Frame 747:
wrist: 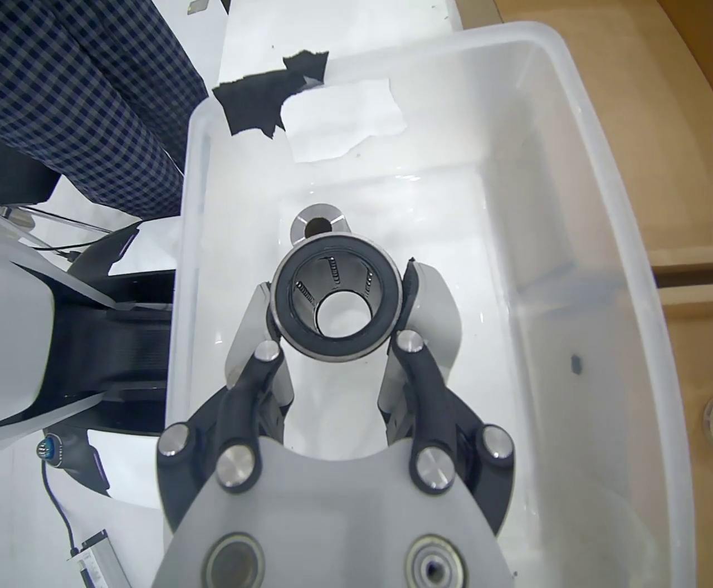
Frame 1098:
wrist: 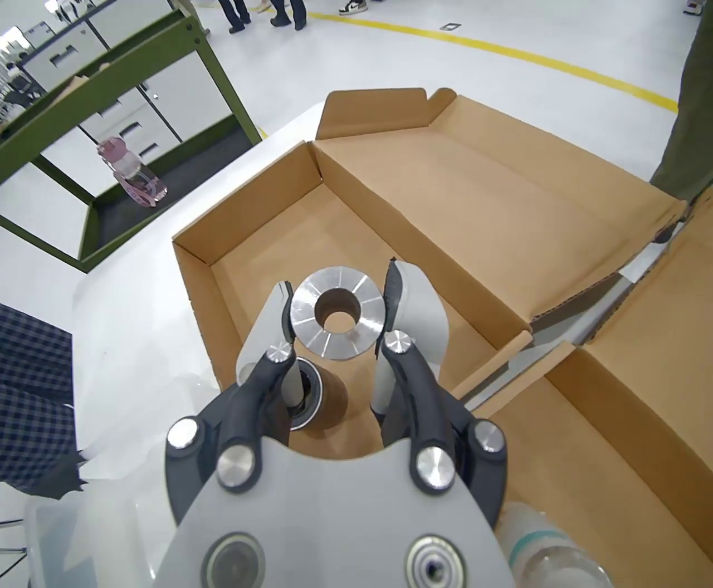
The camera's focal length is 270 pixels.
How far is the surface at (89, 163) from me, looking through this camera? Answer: 2296 millimetres.
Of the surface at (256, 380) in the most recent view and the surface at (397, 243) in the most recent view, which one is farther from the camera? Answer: The surface at (397, 243) in the most recent view.
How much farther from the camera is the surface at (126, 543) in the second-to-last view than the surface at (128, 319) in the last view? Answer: 360 millimetres.
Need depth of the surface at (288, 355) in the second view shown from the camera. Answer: 87 millimetres.
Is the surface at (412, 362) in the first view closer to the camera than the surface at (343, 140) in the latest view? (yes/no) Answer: Yes.
